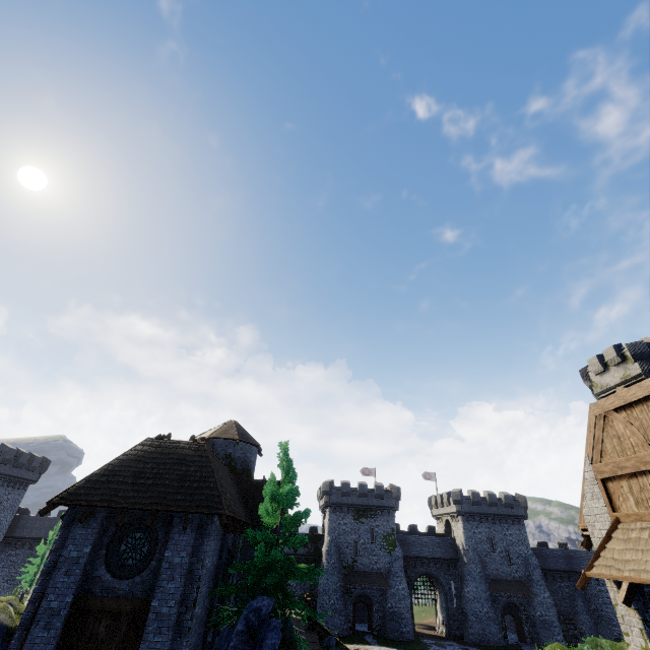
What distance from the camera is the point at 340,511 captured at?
155 feet

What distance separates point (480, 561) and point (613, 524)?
48056mm

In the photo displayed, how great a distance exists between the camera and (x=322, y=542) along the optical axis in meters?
47.2

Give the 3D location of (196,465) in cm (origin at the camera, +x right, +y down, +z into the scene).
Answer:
(-613, 671, 1550)

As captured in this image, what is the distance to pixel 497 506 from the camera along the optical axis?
49031 millimetres

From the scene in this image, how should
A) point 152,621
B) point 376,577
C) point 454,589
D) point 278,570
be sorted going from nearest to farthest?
1. point 152,621
2. point 278,570
3. point 376,577
4. point 454,589

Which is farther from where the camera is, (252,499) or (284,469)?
(252,499)

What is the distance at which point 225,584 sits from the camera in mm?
14594

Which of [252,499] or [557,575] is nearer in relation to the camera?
[252,499]

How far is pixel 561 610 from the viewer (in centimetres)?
4494

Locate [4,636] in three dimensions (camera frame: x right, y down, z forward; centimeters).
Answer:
(-1135, 1102, 1151)

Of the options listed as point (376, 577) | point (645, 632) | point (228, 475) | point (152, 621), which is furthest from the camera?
point (376, 577)

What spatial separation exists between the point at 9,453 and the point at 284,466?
42.7 meters

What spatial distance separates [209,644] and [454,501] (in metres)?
46.0

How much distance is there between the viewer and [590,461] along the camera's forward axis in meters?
9.77

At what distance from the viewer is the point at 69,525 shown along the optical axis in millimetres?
13125

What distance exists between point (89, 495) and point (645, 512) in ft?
61.6

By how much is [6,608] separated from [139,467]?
19.8 feet

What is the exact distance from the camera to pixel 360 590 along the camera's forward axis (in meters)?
42.6

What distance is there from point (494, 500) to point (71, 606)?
176 feet

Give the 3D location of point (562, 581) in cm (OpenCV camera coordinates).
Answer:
(3395, 3672, 4653)

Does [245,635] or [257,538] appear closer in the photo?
[245,635]

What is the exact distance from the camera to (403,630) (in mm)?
40188
